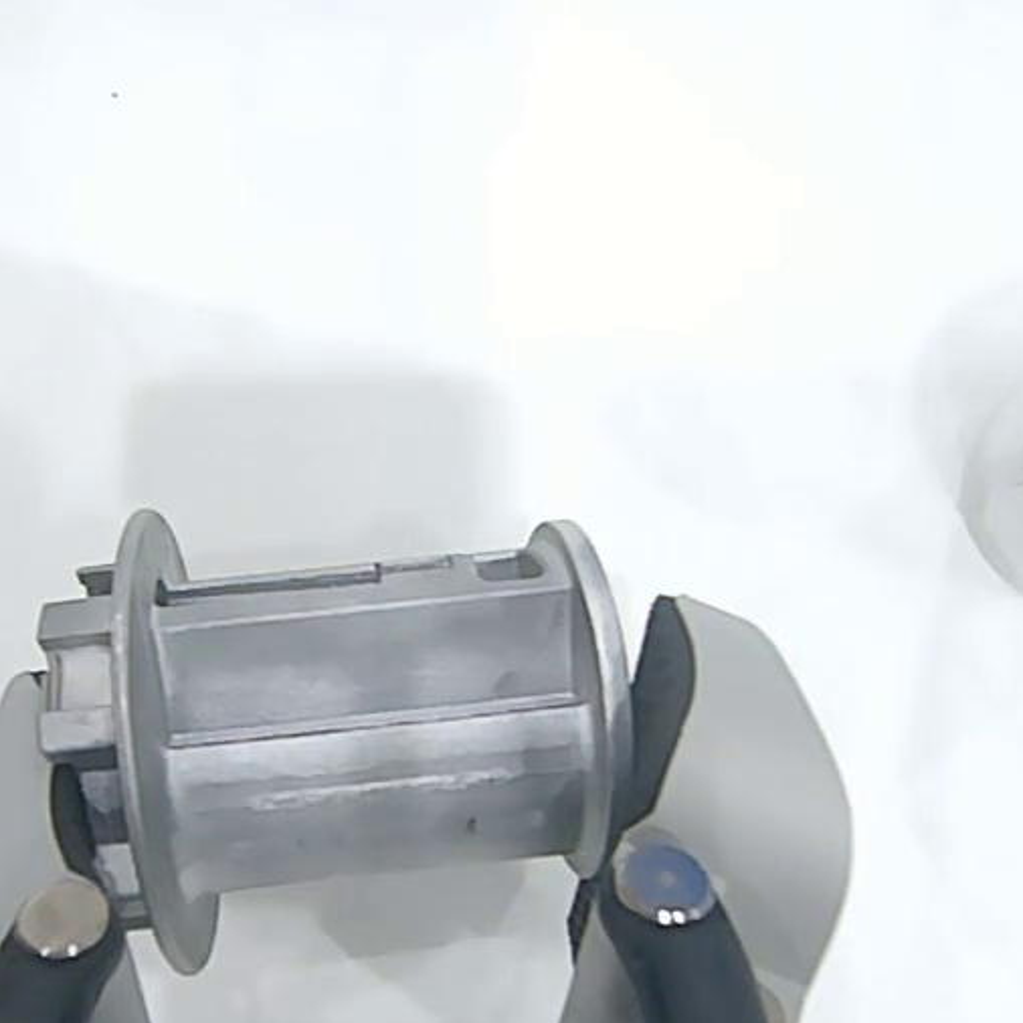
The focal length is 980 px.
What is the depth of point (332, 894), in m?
0.17
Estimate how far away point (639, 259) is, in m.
0.16
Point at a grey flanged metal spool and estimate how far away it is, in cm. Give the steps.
Position in the image: (280, 728)
Endpoints: (71, 765), (620, 629)
Span in the image = √((620 - 71)² + (765 - 629)²) = 566 px
Actual span ≈ 5.8 cm
Distance from the camera = focal length × actual span / span in the image = 980 × 5.8 / 566 = 10.0 cm
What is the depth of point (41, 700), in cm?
10.5
